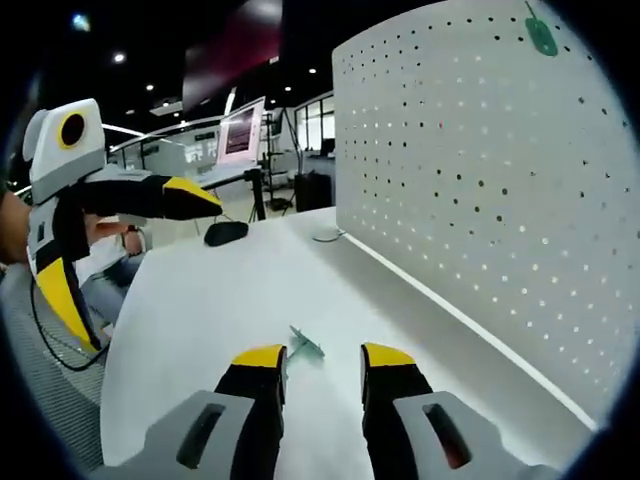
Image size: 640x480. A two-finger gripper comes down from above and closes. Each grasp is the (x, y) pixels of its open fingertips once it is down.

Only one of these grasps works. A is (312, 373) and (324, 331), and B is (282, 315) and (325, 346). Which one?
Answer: A

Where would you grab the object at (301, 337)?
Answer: [[297, 353], [316, 337]]

